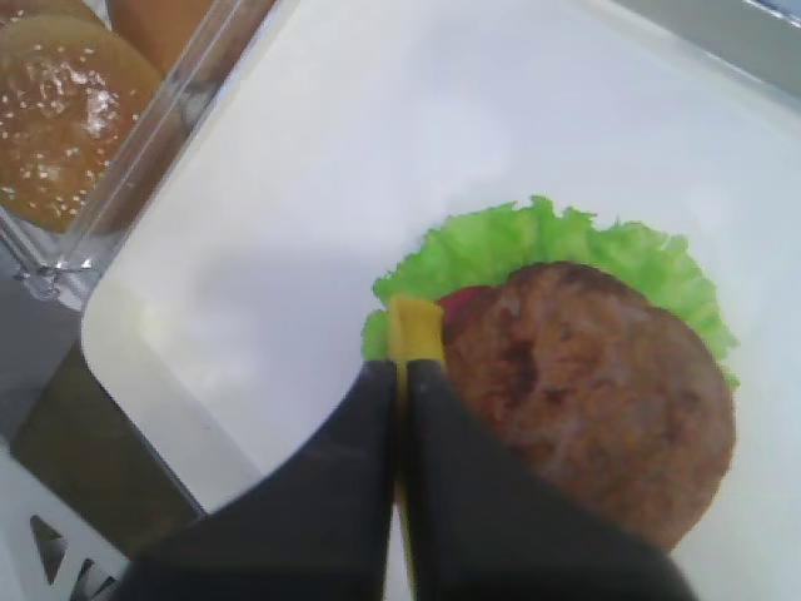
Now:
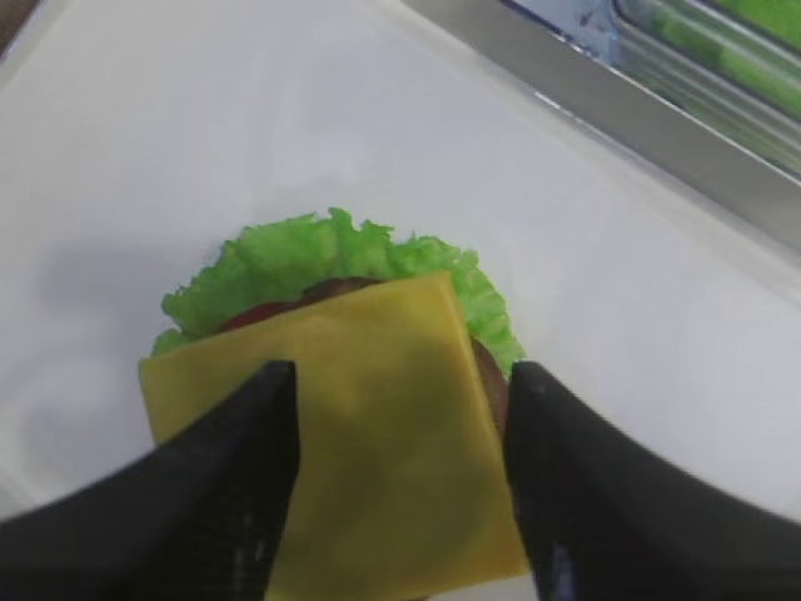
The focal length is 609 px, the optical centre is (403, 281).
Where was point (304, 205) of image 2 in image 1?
[497, 196]
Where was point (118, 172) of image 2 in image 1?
[326, 170]
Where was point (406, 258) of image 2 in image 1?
[608, 244]
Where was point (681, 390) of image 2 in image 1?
out of view
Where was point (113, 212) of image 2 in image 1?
[322, 206]
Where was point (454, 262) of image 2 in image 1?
[661, 247]
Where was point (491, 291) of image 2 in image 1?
[699, 277]
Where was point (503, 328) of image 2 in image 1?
[713, 315]
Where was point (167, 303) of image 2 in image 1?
[377, 286]
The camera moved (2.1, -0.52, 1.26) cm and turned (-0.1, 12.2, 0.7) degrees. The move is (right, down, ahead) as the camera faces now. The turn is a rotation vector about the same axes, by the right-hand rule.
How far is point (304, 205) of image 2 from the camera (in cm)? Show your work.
In image 1: (497, 196)
Lens distortion: small
With the camera's turn undone = (497, 196) rotated by (0.1, -12.2, -0.7) degrees = (366, 195)
Shift in x = 366 − 304 = 62 px
Pixels from centre = 366 − 403 = -37 px
Depth = (focal length × move right − pixels from centre × move ahead) ÷ shift = (609 × 2.1 − (-37) × 1.26) ÷ 62 = (1278.9 − (-46.62)) ÷ 62 = 1325.52 ÷ 62 = 21.4 cm
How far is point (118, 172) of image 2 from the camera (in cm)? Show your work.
In image 1: (326, 170)
Lens distortion: small
With the camera's turn undone = (326, 170) rotated by (0.1, -12.2, -0.7) degrees = (187, 165)
Shift in x = 187 − 118 = 69 px
Pixels from centre = 187 − 403 = -216 px
Depth = (focal length × move right − pixels from centre × move ahead) ÷ shift = (609 × 2.1 − (-216) × 1.26) ÷ 69 = (1278.9 − (-272.16)) ÷ 69 = 1551.06 ÷ 69 = 22.5 cm
